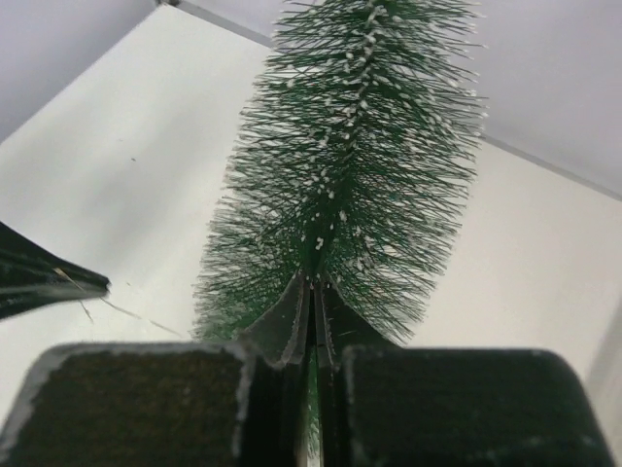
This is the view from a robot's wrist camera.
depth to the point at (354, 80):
14 centimetres
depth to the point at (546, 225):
44 centimetres
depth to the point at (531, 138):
48 centimetres
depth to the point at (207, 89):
55 centimetres
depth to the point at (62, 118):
54 centimetres
